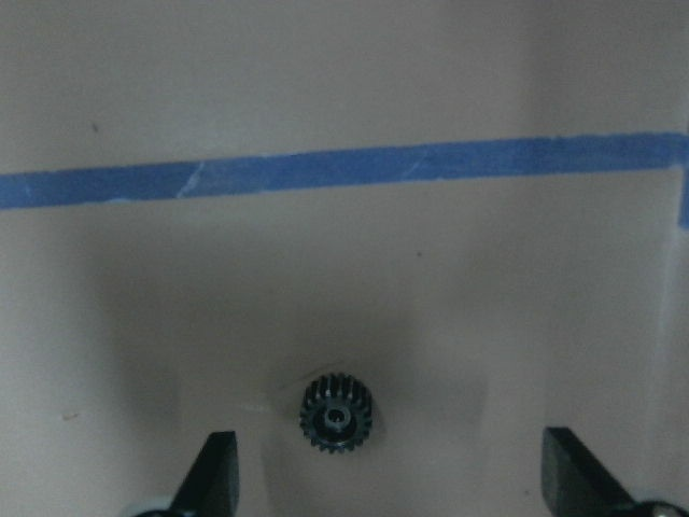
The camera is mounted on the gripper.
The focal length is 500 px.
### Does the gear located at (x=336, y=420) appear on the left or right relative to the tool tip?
Left.

